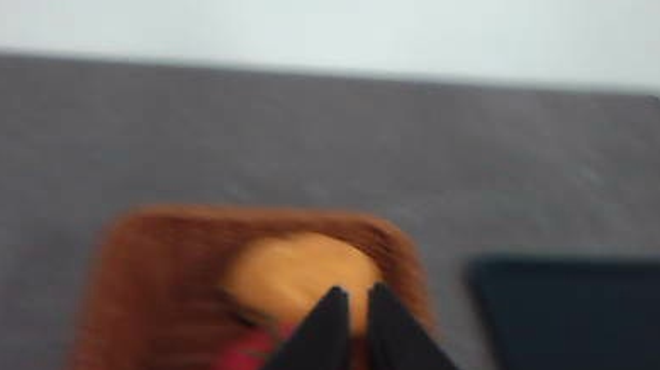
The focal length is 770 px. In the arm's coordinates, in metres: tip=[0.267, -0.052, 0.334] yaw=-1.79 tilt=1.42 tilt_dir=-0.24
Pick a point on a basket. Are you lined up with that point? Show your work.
Basket: at (128, 353)
Going straight down, the gripper lands: below the picture
Offset right in the picture ≈ -0.094 m
Offset up in the picture ≈ 0.227 m
Picture right, in the arm's axes = (cos(yaw), sin(yaw)) = (cos(-1.79), sin(-1.79)) = (-0.217, -0.976)
Picture up, in the arm's axes = (-sin(yaw), cos(yaw)) = (0.976, -0.217)
Move = offset right * picture right + offset up * picture up = -0.094 * (-0.217, -0.976) + 0.227 * (0.976, -0.217) = (0.242, 0.042) m
Goal = tip + move = (0.267, -0.052) + (0.242, 0.042) = (0.509, -0.010) m
Length of the move = sqrt(0.242^2 + 0.042^2) = 0.246 m
Lined up (within 0.02 m)? 0.246 >= 0.02, so no
